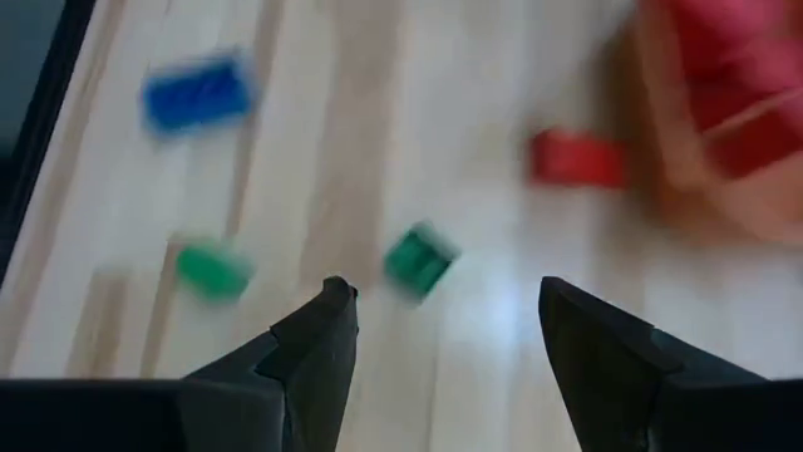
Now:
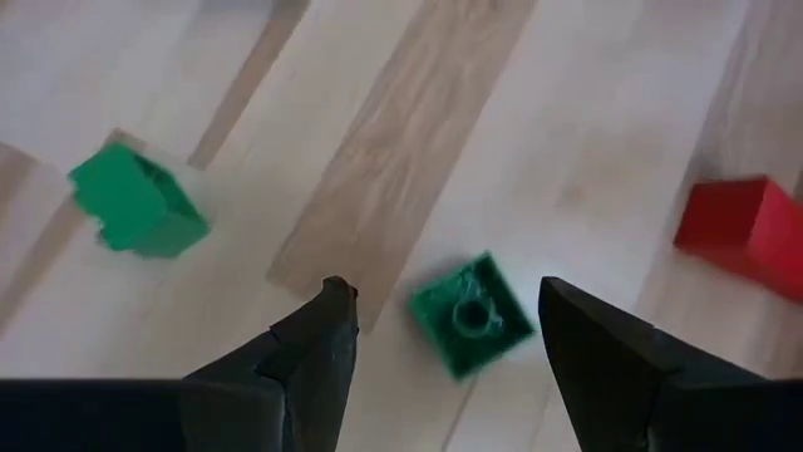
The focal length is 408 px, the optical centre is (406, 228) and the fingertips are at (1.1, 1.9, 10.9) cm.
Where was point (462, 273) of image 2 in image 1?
[410, 237]
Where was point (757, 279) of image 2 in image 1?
[577, 182]
